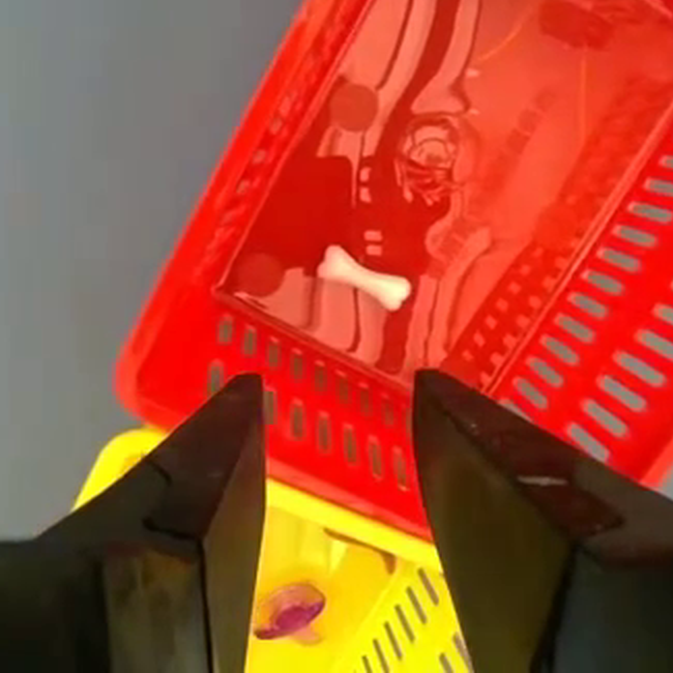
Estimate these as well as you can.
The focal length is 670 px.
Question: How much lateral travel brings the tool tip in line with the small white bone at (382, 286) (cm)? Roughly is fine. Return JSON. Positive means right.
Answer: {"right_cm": 2}

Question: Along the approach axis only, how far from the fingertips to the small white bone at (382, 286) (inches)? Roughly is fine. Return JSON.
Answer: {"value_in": 3}

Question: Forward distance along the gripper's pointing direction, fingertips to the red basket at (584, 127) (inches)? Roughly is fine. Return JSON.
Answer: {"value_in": 3}

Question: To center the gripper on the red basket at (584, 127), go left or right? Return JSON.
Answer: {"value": "right"}

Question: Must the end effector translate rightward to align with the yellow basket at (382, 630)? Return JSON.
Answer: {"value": true}

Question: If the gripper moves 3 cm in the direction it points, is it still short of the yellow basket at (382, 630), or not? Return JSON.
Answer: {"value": true}

